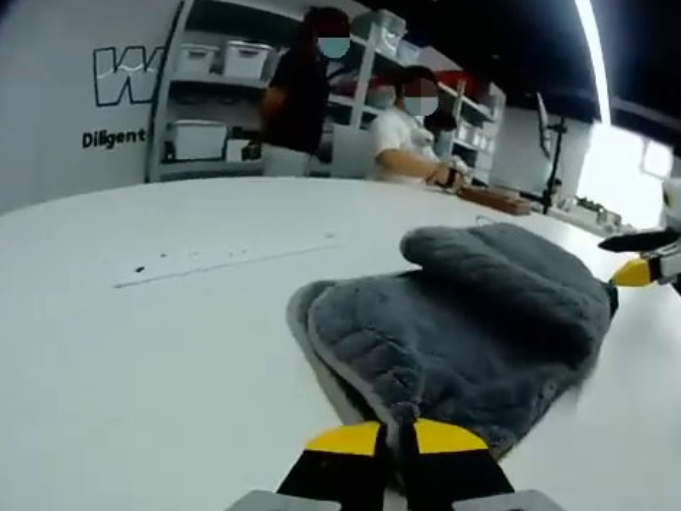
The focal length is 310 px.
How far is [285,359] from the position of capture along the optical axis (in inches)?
6.25

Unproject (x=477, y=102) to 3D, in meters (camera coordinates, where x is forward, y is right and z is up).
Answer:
(4.180, 2.094, 2.567)

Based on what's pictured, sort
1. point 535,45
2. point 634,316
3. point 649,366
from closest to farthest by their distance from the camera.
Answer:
point 649,366 < point 634,316 < point 535,45

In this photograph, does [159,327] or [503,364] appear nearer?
[503,364]

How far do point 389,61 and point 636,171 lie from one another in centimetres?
428.2

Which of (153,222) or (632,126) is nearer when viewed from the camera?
(153,222)

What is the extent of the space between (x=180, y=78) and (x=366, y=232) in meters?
1.753

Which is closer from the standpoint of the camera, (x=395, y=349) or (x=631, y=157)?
(x=395, y=349)

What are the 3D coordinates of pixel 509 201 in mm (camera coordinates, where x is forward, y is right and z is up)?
(1078, 663, 230)

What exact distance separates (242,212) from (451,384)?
40.7 centimetres

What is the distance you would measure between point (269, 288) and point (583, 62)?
4.535 meters

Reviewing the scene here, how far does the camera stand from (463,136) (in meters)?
3.576

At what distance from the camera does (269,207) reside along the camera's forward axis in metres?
0.501

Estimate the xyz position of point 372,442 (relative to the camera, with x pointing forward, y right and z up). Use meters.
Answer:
(0.082, 0.008, -0.057)

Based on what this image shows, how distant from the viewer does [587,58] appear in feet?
7.434

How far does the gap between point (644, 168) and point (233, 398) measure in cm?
574.7

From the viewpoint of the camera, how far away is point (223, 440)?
103 mm

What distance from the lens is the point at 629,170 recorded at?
3137mm

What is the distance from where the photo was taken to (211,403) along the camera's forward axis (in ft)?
0.396

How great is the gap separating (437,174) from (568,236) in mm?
630

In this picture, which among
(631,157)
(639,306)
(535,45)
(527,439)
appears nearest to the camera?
(527,439)

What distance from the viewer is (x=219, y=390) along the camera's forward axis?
13.0cm

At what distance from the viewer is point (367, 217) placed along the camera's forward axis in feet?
1.693
